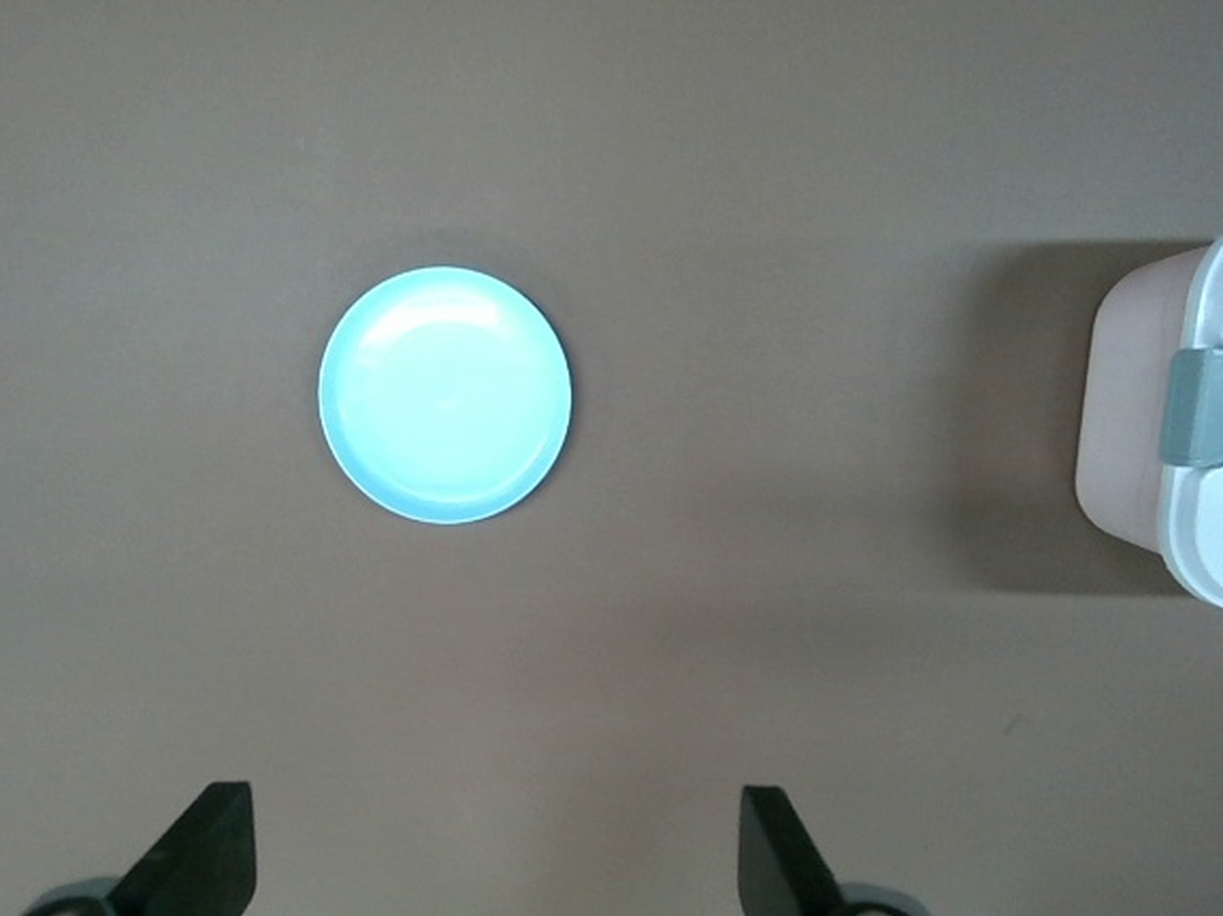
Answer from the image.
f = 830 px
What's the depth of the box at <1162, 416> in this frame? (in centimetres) The camera is 49.0 cm from the box at <1162, 416>.
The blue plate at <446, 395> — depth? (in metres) I'd say 0.611 m.
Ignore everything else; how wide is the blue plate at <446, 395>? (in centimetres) 18.6 cm
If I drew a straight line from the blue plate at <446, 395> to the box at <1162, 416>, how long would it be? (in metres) It comes to 0.460 m.
